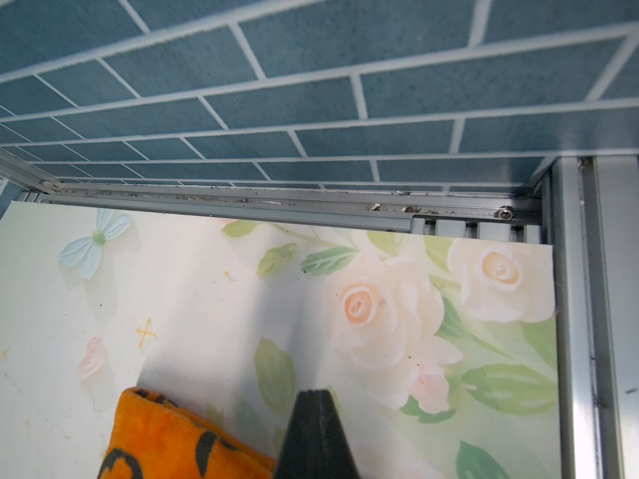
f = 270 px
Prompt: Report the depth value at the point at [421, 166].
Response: 24.2 cm

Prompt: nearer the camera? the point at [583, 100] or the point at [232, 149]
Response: The point at [583, 100]

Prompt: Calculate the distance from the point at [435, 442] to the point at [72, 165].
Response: 57.4 cm

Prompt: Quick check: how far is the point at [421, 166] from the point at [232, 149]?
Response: 18.4 cm

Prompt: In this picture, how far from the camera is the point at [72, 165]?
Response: 41.2 cm

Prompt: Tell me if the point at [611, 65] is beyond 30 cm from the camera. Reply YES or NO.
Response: NO

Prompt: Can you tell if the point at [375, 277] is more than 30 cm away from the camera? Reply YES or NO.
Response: NO

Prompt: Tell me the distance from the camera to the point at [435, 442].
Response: 16.3 cm

